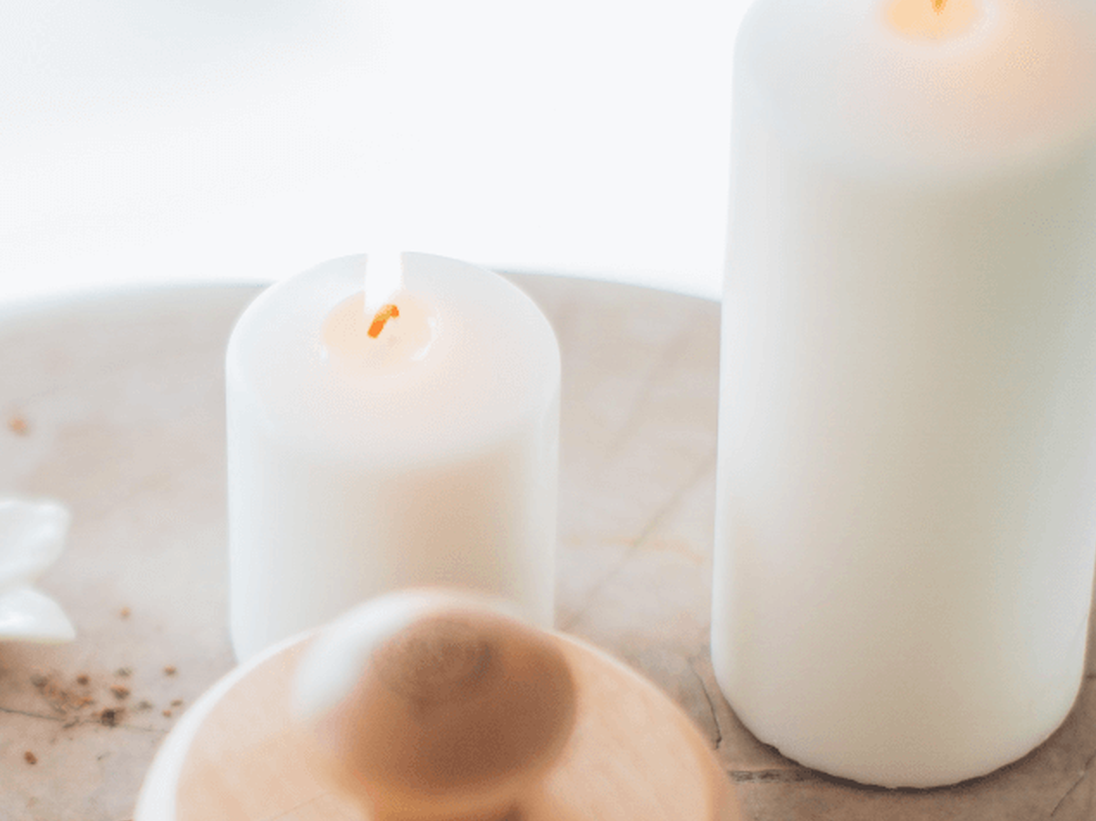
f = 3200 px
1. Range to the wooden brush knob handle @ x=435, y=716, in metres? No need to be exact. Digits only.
0.52
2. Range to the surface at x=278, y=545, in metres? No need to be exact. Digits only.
0.61
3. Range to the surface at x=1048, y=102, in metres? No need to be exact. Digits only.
0.54
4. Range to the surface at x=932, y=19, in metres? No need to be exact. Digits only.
0.55
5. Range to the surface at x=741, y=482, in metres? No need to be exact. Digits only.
0.60
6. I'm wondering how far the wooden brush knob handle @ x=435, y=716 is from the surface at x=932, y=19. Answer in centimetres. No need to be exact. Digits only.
15
